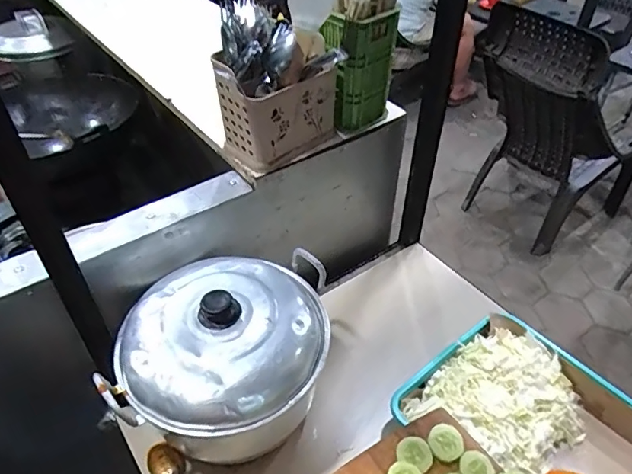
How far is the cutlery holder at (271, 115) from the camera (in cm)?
68.1
